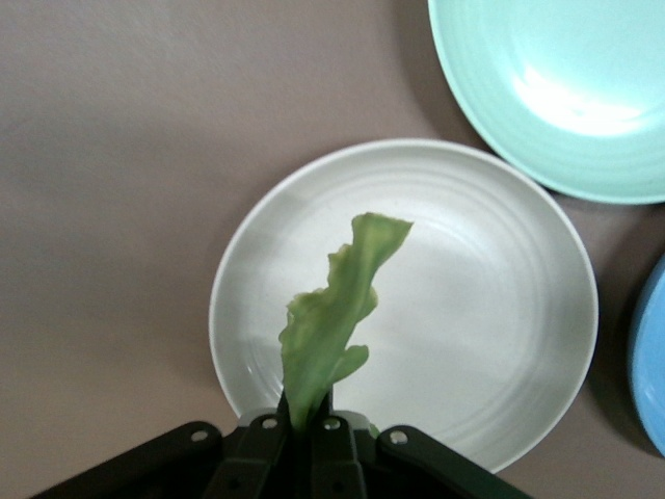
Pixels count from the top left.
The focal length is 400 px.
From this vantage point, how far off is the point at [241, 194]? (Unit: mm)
About 216 millimeters

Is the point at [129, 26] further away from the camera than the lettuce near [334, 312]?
Yep

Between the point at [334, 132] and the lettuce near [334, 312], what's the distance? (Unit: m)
About 0.112 meters

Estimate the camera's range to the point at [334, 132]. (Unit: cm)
About 20.7 centimeters

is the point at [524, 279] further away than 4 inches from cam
Yep

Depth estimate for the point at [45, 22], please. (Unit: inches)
About 7.7 inches

